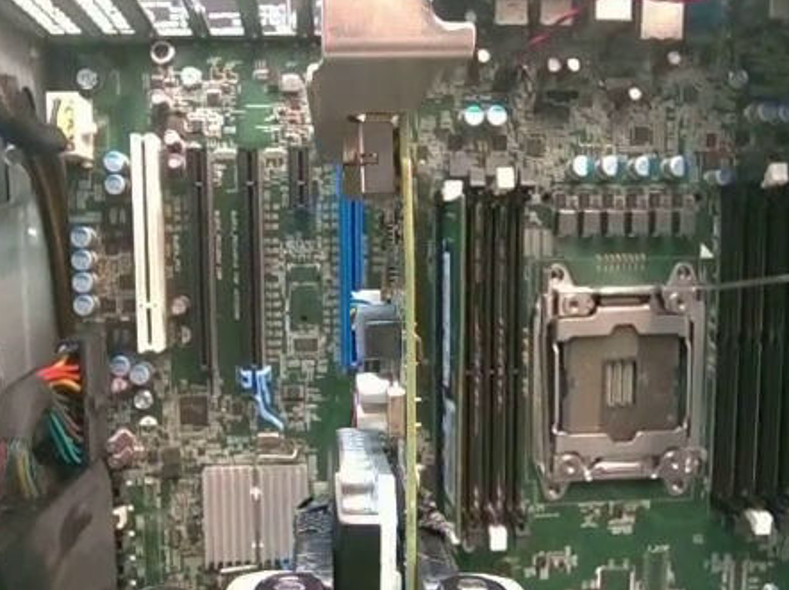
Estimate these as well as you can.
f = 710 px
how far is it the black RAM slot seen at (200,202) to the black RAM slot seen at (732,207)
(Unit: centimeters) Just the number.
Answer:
22.4
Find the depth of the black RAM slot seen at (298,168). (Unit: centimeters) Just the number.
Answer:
28.2
